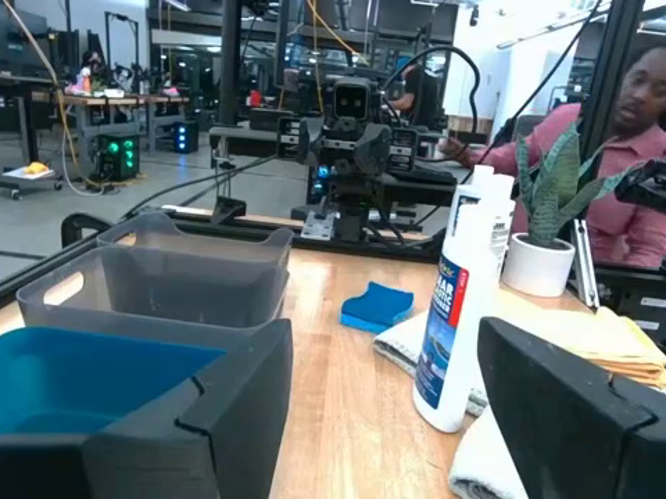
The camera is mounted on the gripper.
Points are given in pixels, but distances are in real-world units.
**Question:** Quick check: how far is pixel 81,290 from pixel 404,20? Round it. Spell it out.
**Answer:** Four hundred sixty-one centimetres.

**Question:** In terms of depth, which comes first from the camera: pixel 422,445 or pixel 214,160?
**Answer:** Pixel 422,445.

**Question:** i need the depth for pixel 404,20
Round it. Spell it out.
**Answer:** Four hundred thirty-three centimetres.

